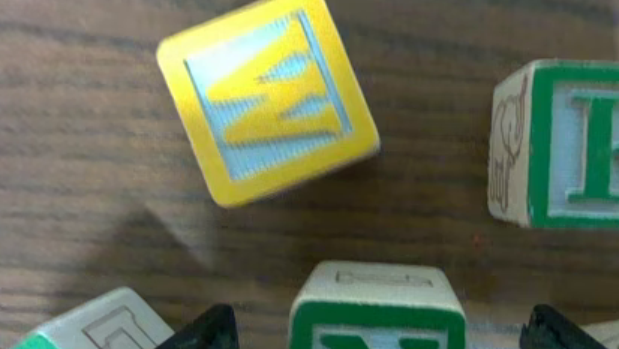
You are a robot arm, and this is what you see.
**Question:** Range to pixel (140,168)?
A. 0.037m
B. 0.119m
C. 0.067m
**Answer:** B

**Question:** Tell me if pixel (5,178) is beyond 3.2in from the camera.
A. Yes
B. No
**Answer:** A

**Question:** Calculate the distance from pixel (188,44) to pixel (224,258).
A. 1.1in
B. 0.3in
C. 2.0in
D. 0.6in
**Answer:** C

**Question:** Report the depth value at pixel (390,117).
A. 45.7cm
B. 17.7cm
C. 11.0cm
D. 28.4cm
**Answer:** C

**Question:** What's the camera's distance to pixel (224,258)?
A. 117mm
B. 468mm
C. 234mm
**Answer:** A

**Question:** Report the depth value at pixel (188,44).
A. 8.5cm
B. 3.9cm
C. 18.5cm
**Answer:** A

